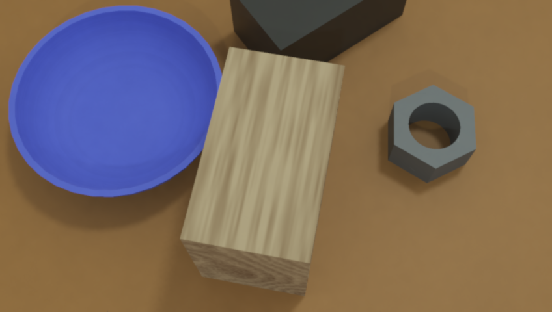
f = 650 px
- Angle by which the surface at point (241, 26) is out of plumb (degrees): 0
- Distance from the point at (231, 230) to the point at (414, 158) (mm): 107
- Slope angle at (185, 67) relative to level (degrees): 40
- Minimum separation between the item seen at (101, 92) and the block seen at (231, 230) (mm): 5
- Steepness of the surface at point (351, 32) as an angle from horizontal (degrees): 90
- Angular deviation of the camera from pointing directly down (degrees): 22
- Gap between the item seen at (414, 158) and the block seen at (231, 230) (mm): 28
